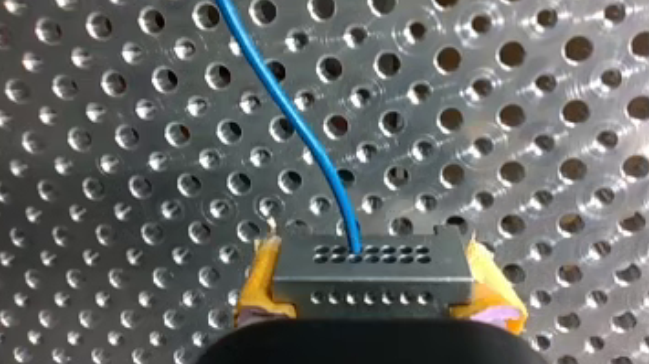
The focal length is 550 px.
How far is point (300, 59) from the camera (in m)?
0.188
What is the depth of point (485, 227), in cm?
20.1
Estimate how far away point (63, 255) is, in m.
0.232
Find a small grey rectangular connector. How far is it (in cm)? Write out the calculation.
Location: (406, 278)
Edge pixels: (272, 279), (468, 272)
Size in the image = √((468 - 272)² + (279 - 272)²) = 196 px
True size ≈ 4.3 cm
Depth = focal length × true size / size in the image = 550 × 4.3 / 196 = 12.1 cm
